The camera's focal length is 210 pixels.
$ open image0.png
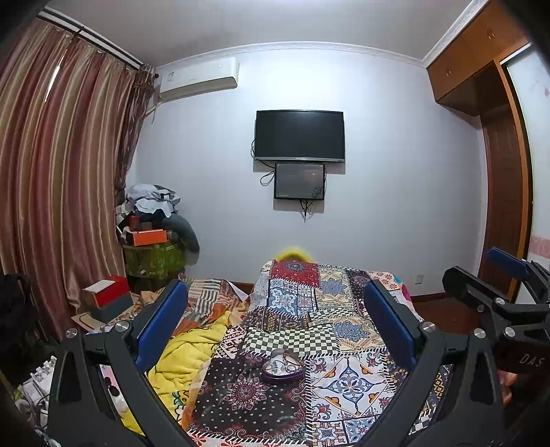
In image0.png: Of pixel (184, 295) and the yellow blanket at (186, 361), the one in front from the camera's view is pixel (184, 295).
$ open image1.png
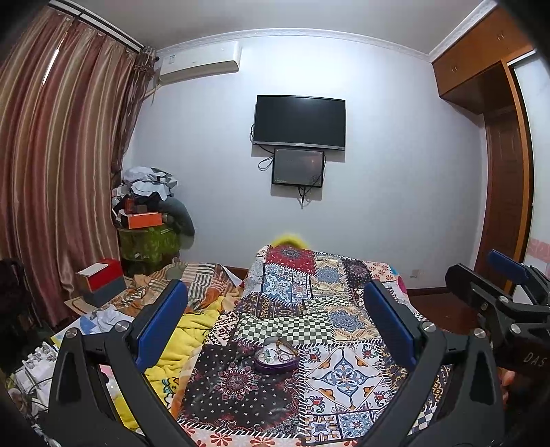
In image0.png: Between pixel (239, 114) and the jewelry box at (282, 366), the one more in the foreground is the jewelry box at (282, 366).
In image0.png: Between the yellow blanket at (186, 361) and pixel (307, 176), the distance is 146.5 cm.
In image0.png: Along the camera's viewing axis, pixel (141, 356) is 6.1 cm out.
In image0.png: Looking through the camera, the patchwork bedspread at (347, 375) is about 38.0 cm away.
